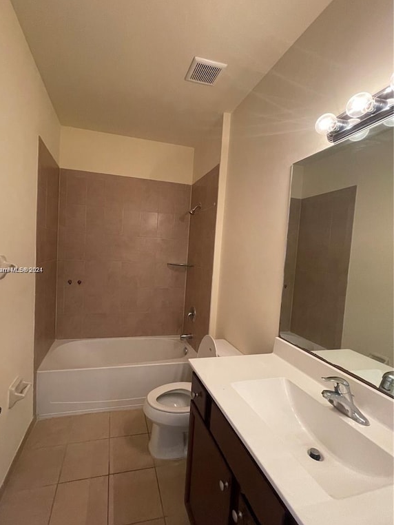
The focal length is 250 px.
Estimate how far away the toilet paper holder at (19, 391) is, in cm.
154.9
